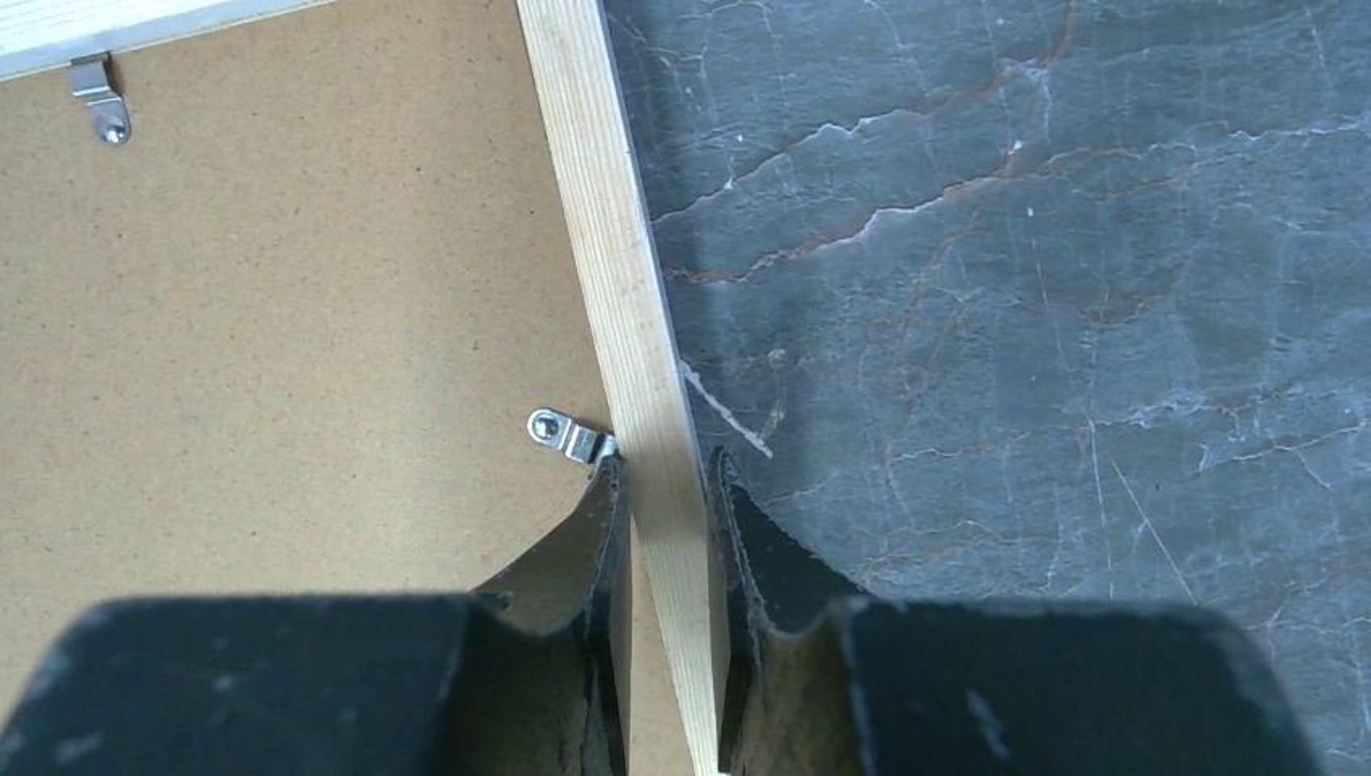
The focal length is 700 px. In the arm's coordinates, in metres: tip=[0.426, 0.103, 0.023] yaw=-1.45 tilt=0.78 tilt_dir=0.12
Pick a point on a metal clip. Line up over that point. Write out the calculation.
Metal clip: at (88, 73)
Where the gripper would land: (674, 468)
Error right in the image ~ -0.121 m
Error up in the image ~ 0.082 m
Image right, in the arm's axes = (cos(yaw), sin(yaw)) = (cos(-1.45), sin(-1.45)) = (0.121, -0.993)
Image up, in the arm's axes = (-sin(yaw), cos(yaw)) = (0.993, 0.121)
Move = error right * image right + error up * image up = -0.121 * (0.121, -0.993) + 0.082 * (0.993, 0.121) = (0.067, 0.130) m
New position = tip + move = (0.426, 0.103) + (0.067, 0.130) = (0.493, 0.233) m
Length of the move = sqrt(0.067**2 + 0.130**2) = 0.146 m
Lined up already (within 0.02 m)? 0.146 >= 0.02, so no
